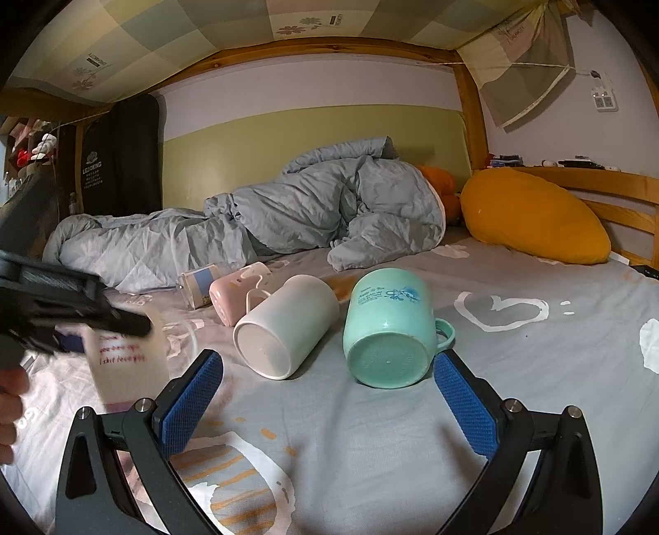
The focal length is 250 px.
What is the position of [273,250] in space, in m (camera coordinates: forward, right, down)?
(0.707, -0.160, -0.078)

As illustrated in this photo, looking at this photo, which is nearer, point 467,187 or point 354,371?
point 354,371

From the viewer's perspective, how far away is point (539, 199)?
0.438m

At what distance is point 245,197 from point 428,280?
22.10 inches

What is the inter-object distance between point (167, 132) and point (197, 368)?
1.220m

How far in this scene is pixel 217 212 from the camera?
0.728 meters

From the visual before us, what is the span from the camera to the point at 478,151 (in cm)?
98.5

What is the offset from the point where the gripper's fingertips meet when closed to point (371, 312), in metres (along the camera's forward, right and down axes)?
(0.077, 0.033, -0.007)

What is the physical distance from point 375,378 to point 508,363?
13.4 centimetres

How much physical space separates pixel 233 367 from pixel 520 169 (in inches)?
42.03

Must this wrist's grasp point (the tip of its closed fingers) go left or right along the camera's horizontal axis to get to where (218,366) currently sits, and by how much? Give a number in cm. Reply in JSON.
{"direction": "left", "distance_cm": 5.2}

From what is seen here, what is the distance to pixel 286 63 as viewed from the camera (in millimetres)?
805

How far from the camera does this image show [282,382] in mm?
237

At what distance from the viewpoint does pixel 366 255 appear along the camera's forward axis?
558mm

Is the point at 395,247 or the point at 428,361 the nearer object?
the point at 428,361

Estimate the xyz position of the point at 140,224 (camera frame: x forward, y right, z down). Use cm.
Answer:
(60.9, -58.3, -16.3)

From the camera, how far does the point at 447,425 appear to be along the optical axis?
0.151 meters

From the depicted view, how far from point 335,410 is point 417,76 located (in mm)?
1343

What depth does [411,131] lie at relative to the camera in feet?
3.207

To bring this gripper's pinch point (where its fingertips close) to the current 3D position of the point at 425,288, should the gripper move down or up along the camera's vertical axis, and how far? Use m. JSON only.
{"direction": "up", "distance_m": 0.025}

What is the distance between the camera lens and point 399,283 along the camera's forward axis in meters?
0.230

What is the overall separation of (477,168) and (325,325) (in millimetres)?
1199

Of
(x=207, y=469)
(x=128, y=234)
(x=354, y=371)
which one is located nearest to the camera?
(x=207, y=469)

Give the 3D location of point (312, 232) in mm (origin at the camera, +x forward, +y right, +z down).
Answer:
(731, -50, -132)

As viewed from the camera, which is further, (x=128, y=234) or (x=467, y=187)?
(x=467, y=187)

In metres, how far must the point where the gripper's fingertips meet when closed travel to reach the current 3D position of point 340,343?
0.162

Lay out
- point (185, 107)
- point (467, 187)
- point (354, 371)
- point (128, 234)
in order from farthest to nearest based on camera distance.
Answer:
point (185, 107) → point (467, 187) → point (128, 234) → point (354, 371)
